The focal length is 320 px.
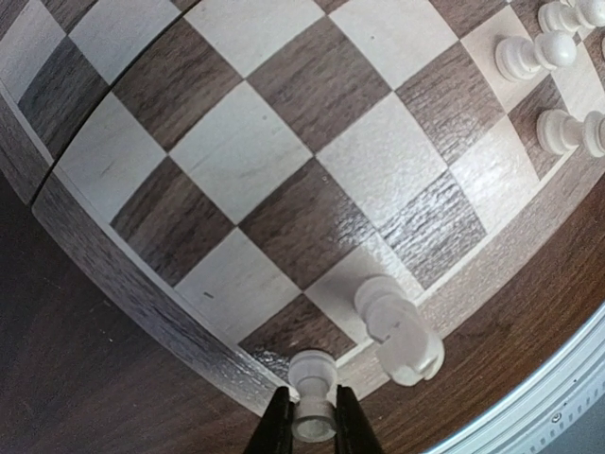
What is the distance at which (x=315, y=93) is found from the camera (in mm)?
83

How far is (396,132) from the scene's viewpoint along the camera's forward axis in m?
0.089

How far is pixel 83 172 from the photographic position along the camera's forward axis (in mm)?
82

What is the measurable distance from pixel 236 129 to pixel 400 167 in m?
0.049

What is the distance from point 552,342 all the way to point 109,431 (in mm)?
288

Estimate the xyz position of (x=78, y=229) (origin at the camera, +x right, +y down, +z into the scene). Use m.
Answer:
(-0.077, -0.002, 0.087)

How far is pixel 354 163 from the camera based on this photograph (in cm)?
9.0

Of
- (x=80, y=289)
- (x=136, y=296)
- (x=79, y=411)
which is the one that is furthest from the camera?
(x=79, y=411)

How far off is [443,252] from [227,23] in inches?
3.89

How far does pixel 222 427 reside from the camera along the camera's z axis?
0.149 metres

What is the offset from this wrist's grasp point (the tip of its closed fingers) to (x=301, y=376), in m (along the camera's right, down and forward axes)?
(-0.004, -0.006, 0.007)

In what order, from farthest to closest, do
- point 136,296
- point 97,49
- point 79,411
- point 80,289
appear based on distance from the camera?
point 79,411
point 80,289
point 136,296
point 97,49

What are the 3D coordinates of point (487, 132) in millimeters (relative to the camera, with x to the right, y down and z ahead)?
(58, -34, 91)

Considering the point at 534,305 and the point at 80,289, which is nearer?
the point at 80,289

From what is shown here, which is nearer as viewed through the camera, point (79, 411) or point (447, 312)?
point (447, 312)

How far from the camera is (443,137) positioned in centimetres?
9.0

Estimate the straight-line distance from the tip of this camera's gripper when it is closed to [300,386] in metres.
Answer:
0.007

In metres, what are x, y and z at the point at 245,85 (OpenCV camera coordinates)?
(-0.018, -0.042, 0.081)

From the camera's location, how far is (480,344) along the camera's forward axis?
0.148 metres

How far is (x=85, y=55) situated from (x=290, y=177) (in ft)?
0.256

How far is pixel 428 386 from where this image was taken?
15.3 cm

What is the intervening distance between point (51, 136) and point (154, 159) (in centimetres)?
4.1

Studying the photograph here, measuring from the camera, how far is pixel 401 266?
0.101 m

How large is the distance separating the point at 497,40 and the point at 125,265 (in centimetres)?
14.6

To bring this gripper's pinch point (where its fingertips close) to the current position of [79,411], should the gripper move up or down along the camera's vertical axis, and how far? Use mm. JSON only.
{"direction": "down", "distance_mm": 56}

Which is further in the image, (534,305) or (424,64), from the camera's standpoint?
(534,305)

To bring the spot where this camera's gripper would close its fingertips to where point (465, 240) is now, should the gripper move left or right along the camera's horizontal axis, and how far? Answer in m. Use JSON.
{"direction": "right", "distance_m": 0.052}
